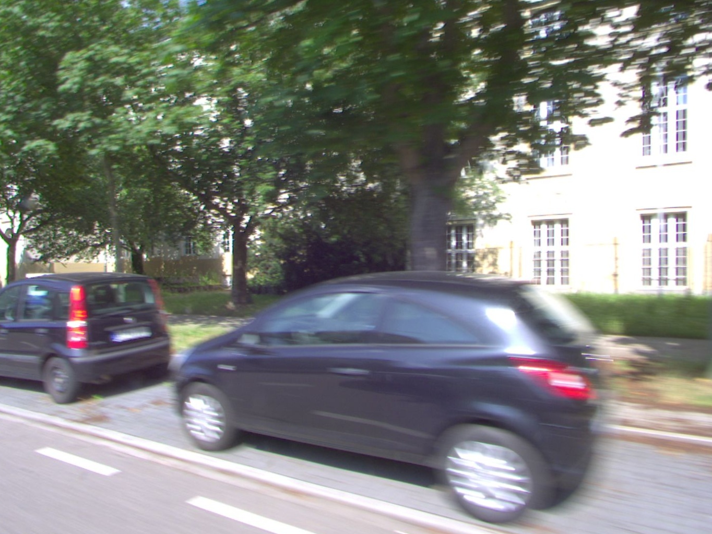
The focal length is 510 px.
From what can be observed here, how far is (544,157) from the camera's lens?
7339 millimetres

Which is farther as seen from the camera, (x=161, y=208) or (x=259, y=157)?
(x=161, y=208)

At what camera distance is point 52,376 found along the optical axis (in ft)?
20.2

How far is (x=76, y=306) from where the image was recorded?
19.9 feet

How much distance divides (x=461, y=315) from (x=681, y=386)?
409cm

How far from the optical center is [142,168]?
16.9 meters

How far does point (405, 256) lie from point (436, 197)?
14.1 m

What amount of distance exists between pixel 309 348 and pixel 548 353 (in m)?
1.67

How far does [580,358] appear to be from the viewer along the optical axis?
10.6ft

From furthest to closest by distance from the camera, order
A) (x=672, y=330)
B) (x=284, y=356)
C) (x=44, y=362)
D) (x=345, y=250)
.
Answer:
(x=345, y=250) → (x=672, y=330) → (x=44, y=362) → (x=284, y=356)

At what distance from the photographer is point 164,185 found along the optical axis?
58.9ft

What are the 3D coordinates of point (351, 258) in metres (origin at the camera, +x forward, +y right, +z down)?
(23.09, -0.20, -0.36)

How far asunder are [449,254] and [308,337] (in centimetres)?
450

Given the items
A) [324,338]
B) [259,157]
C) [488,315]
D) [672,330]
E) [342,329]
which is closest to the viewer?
[488,315]

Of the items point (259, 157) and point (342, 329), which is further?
point (259, 157)

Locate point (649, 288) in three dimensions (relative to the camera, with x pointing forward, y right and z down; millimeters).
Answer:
(21555, 12188, 859)

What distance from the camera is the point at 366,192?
650 inches

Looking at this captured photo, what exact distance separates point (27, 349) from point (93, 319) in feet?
3.25

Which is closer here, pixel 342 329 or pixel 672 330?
pixel 342 329

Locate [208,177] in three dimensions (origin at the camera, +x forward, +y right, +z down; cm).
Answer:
(1507, -434, -254)

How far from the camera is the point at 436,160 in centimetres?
801

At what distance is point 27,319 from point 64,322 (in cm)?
78

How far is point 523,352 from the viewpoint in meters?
3.10
